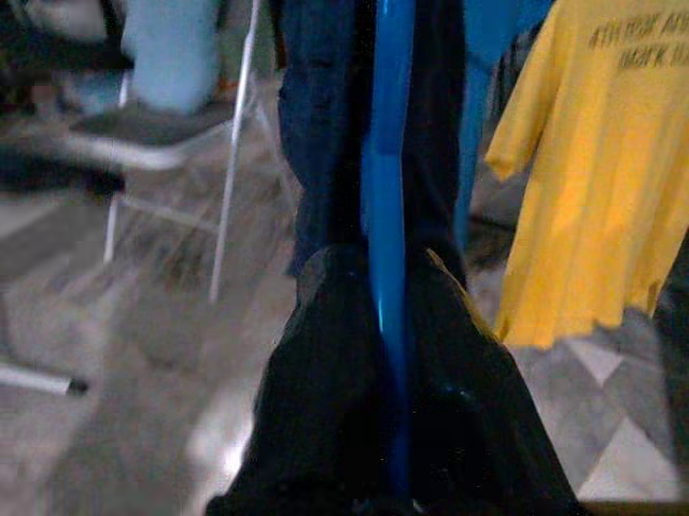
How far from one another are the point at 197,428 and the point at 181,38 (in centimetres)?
82.9

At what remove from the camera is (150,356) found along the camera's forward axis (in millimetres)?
972

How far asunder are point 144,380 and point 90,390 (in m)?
0.110

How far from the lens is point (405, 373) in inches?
2.55

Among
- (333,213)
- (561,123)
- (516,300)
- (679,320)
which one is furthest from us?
(679,320)

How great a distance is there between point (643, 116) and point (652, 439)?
56.6 cm

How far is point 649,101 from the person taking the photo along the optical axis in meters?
0.602

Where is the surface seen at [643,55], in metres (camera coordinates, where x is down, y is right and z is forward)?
(-0.259, 0.391, 0.570)

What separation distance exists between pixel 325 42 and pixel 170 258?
4.072 ft

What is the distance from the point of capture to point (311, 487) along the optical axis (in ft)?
0.207

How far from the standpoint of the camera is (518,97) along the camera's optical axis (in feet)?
1.811

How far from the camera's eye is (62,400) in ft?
2.951

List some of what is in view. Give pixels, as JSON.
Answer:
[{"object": "blue hanger", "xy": [387, 195]}]

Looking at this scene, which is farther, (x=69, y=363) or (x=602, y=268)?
(x=69, y=363)

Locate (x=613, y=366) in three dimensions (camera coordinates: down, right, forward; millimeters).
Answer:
(232, 545, 882)

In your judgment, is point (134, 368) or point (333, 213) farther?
point (134, 368)

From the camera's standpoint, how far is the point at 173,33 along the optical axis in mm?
957

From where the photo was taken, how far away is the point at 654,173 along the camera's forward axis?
660 mm
